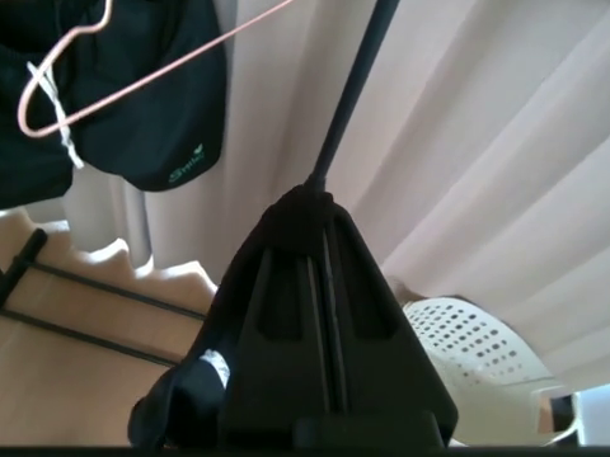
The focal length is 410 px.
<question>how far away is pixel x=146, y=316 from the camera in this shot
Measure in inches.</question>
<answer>49.5 in.</answer>
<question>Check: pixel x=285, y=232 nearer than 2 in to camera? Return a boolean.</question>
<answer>False</answer>
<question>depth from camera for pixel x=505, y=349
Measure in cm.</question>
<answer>119.1 cm.</answer>
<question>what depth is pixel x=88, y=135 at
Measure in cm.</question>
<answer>59.6 cm.</answer>
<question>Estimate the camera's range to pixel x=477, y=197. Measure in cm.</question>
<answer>83.4 cm.</answer>
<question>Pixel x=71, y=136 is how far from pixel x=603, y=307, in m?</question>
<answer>1.156 m.</answer>
